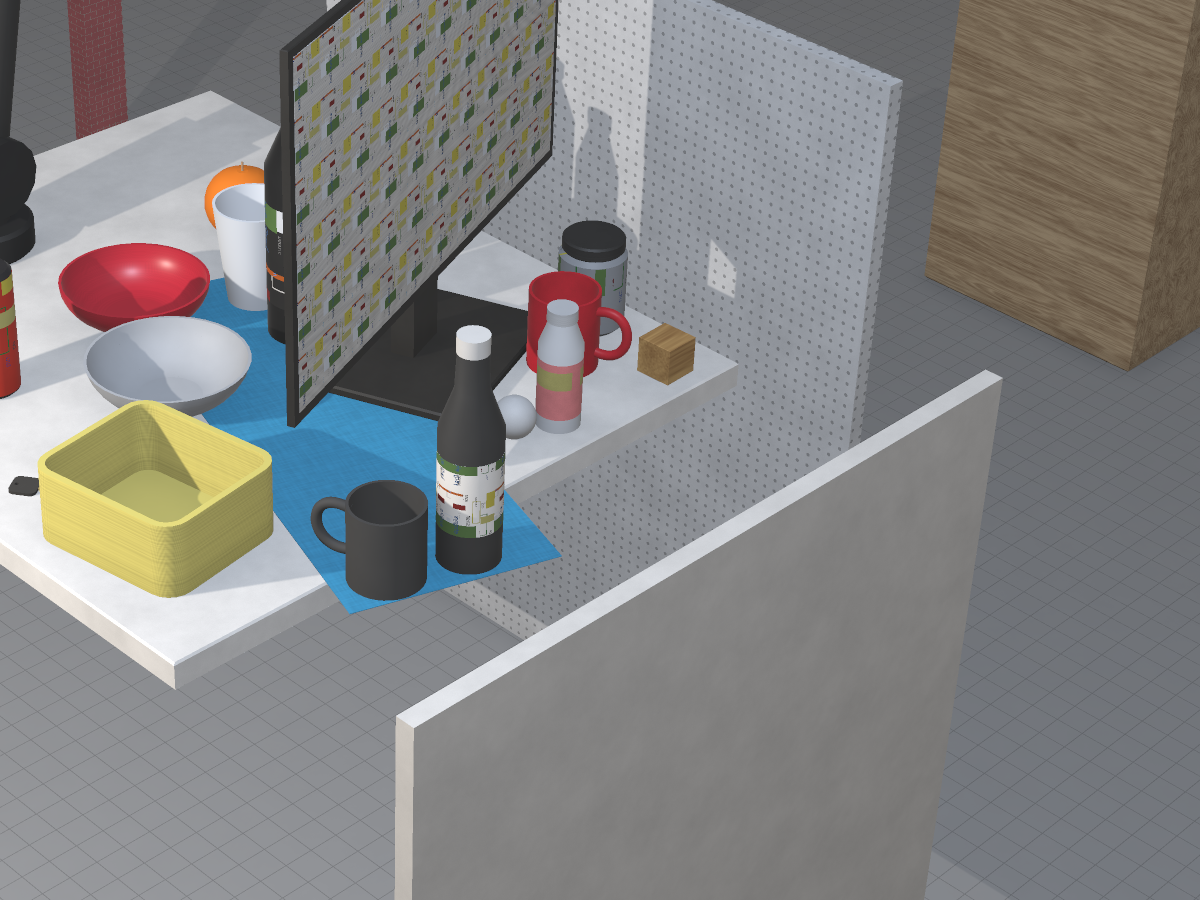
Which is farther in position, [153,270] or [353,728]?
[353,728]

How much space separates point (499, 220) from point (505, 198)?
1.379 ft

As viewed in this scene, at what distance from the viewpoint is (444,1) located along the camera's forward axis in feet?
8.212

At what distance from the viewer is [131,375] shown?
2.631 m

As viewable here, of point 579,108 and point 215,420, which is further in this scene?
point 579,108

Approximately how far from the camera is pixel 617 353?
2.670 metres

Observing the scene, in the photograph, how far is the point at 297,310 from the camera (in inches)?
93.03

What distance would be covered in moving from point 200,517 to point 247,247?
46.2 centimetres

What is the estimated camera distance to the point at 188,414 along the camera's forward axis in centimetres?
255.1

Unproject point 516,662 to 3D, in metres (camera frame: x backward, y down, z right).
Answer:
(-2.102, 0.166, -0.065)

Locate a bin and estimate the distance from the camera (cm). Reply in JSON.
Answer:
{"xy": [161, 486], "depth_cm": 248.4}

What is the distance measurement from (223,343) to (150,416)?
0.191 metres

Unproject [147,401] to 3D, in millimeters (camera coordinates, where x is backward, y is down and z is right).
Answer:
(-2470, -44, -414)

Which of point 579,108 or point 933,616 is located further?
point 579,108

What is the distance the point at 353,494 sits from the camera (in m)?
2.356

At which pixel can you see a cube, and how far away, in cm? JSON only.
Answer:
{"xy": [666, 354], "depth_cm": 266.0}

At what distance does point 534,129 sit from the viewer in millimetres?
2815

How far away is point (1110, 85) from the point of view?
155.08 inches

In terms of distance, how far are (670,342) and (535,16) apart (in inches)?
14.41
